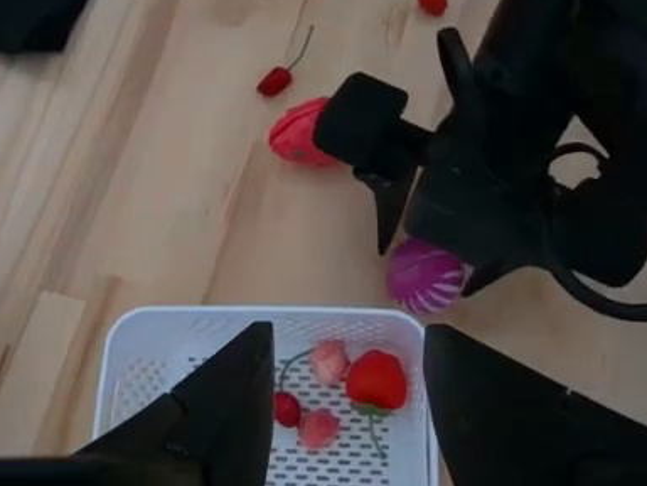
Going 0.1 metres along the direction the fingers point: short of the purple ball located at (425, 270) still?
Yes.

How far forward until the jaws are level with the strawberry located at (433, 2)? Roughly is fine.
0.40 metres.

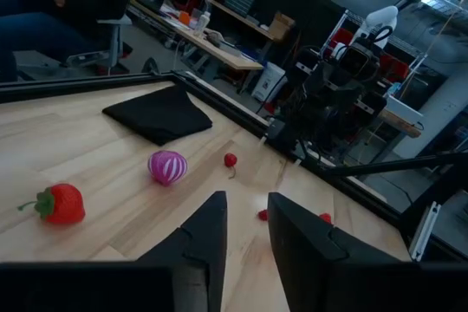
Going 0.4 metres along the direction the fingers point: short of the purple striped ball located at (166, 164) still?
No.

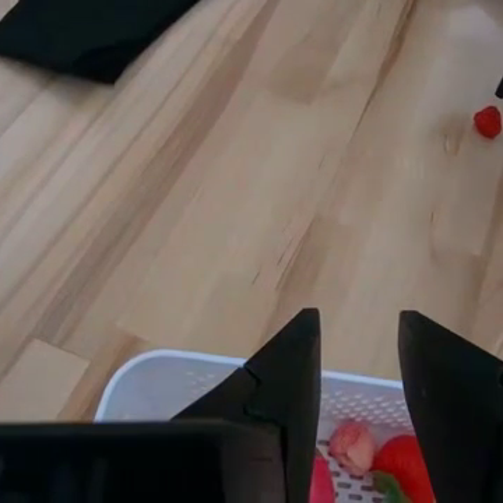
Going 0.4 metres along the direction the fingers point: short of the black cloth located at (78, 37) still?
No.

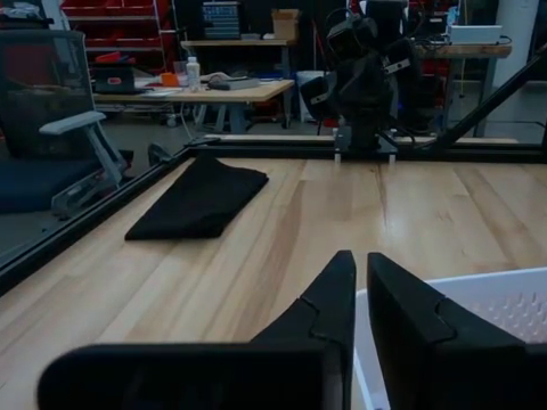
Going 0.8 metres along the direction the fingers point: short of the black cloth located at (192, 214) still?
No.

